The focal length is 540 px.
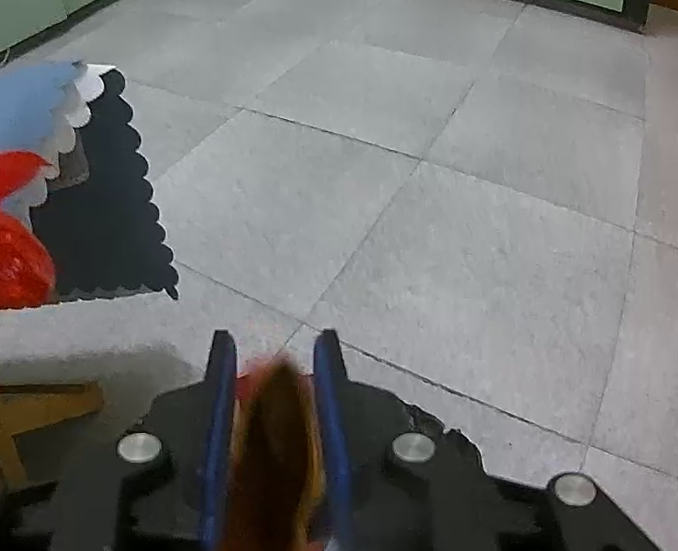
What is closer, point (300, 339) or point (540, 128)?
point (300, 339)

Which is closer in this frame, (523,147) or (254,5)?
(523,147)

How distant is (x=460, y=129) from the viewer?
1.190 m

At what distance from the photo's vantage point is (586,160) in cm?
110.4

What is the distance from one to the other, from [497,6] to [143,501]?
6.621 ft

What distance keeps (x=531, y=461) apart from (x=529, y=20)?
1.537 m

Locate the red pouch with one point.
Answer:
[271,484]

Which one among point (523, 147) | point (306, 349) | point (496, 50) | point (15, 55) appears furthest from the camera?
point (15, 55)

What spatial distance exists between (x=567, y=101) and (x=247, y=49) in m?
0.960

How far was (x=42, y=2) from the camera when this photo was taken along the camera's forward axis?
1.640 m

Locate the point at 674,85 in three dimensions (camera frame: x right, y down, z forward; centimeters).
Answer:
(107.6, -54.9, 135.0)

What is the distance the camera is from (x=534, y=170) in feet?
3.561

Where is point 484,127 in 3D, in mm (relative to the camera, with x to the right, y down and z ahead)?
(352, -342, 1196)

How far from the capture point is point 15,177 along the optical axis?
0.144 meters

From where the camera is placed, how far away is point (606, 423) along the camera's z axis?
2.309 ft

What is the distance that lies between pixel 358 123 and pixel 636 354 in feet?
2.612

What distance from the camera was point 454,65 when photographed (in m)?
1.398

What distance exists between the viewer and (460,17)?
5.383 feet
